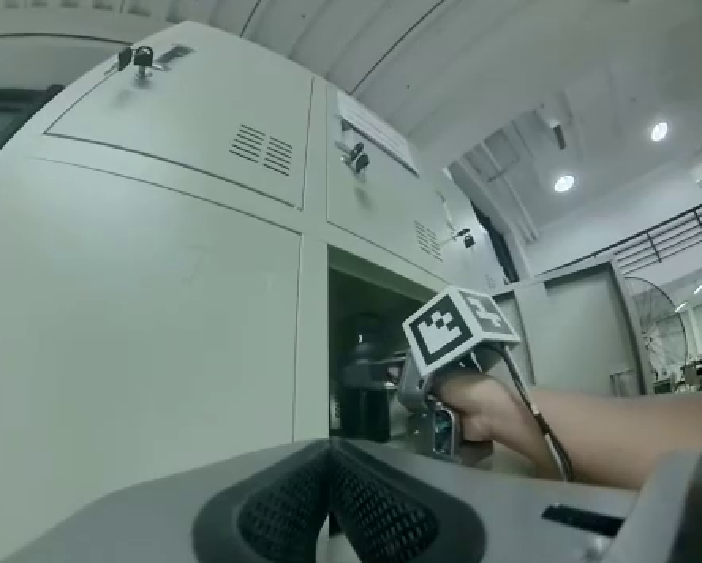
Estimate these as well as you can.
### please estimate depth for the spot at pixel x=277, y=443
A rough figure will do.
5 inches

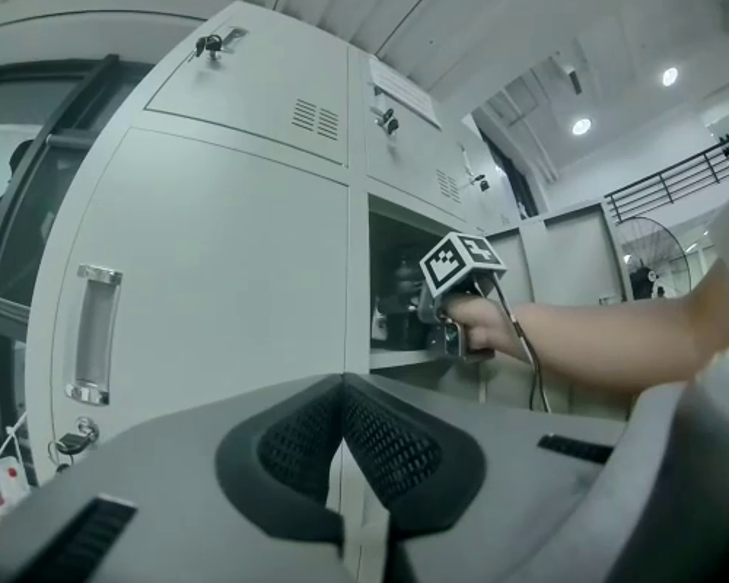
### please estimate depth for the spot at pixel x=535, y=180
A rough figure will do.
190 inches

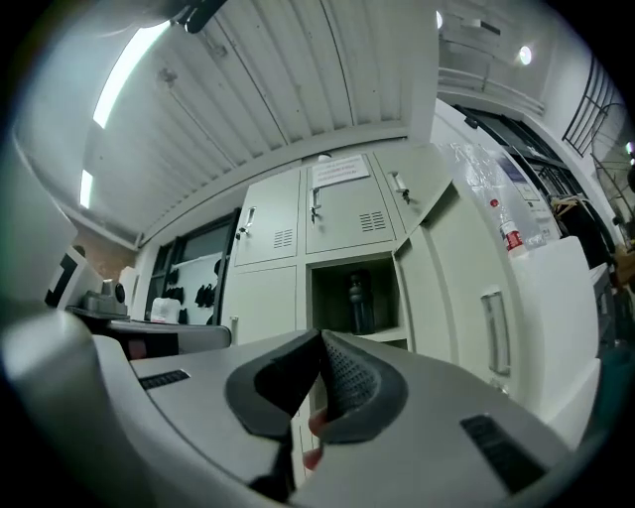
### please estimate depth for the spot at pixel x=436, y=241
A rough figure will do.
9 inches

